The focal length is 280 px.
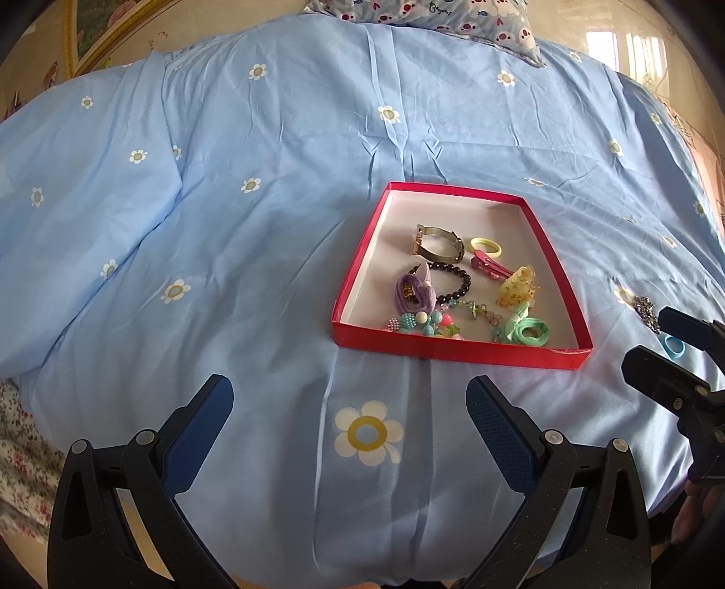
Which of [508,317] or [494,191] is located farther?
[494,191]

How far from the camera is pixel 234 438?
0.176 metres

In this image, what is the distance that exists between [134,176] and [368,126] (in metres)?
0.568

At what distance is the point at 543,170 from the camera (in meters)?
0.432

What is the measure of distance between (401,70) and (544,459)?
0.676 meters

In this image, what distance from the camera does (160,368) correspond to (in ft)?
0.790

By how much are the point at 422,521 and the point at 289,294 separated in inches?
9.01

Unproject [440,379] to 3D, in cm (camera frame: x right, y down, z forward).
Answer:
(6.6, 5.9, 19.0)

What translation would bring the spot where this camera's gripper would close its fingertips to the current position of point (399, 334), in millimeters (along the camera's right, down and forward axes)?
(35, -9, 61)

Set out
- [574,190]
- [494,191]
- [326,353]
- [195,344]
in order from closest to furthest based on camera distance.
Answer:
[326,353] < [195,344] < [494,191] < [574,190]

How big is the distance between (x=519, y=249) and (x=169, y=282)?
1.568 feet

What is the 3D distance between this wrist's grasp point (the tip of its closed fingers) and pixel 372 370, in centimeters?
7.7

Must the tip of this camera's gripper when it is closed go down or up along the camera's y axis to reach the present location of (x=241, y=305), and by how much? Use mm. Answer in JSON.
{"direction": "up", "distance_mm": 26}

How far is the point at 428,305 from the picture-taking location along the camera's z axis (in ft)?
0.728

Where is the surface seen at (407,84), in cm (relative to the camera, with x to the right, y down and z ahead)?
(12.6, -46.2, 46.6)

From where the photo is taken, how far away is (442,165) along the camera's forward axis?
0.487 meters

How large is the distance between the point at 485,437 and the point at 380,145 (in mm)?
555

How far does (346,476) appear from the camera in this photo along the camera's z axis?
0.149 metres

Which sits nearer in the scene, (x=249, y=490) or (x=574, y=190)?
(x=249, y=490)

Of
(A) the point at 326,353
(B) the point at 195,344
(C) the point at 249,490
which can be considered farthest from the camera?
(B) the point at 195,344

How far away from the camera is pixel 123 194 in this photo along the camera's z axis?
45.1 centimetres

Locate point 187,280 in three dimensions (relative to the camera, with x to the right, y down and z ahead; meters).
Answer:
(-0.230, -0.025, 0.349)

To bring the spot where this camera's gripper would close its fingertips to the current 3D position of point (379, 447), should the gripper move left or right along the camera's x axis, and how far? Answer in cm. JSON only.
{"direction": "right", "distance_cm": 2.0}

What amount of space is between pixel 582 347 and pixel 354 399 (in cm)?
19.2

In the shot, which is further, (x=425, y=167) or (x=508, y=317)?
(x=425, y=167)

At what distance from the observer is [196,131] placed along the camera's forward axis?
1.793 feet

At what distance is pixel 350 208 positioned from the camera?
1.382ft
